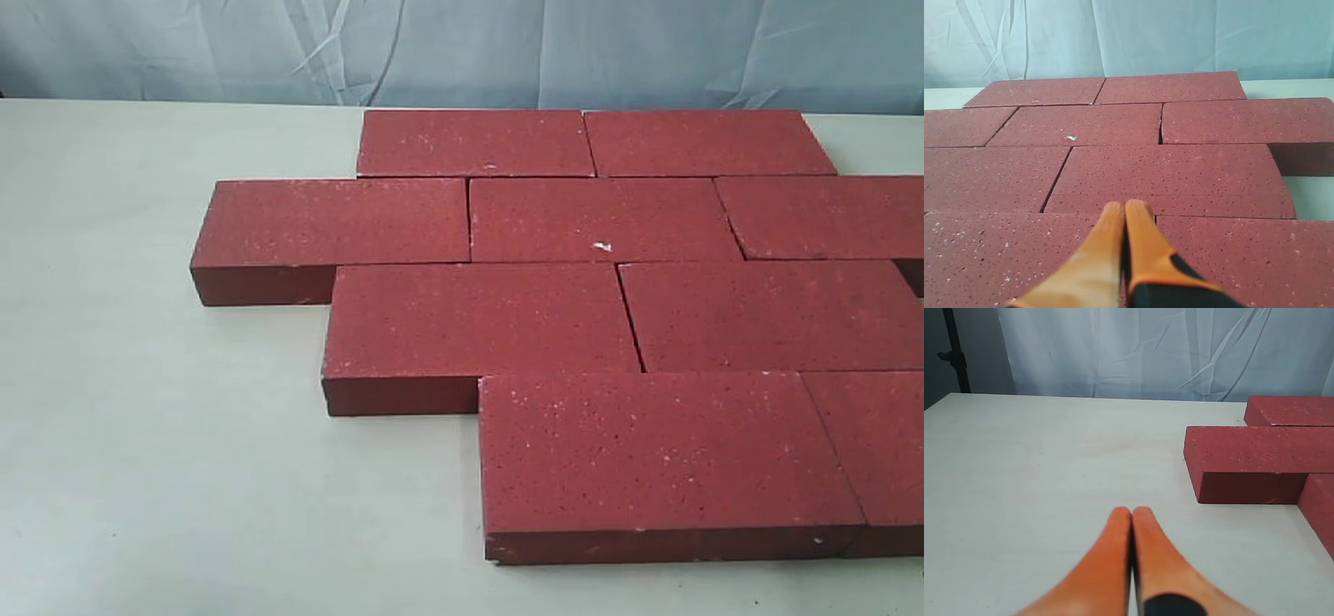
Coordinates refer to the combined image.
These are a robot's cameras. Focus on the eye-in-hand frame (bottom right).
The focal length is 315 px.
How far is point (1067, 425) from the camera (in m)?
0.581
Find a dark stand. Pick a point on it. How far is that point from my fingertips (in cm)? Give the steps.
Where the fingertips would meet: pixel (1132, 531), depth ≈ 12.0 cm
Dark stand: pixel (953, 353), depth ≈ 72.7 cm
Ahead = object depth - fingertip depth = 72.7 - 12.0 = 60.7 cm
Right of the fingertips ≈ -40.1 cm
Down from the fingertips ≈ -24.5 cm
Straight-line distance = sqrt(ahead^2 + right^2 + down^2) = sqrt(60.7^2 + (-40.1)^2 + (-24.5)^2) = 76.8 cm
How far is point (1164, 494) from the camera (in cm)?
41.8
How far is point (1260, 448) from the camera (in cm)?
42.7
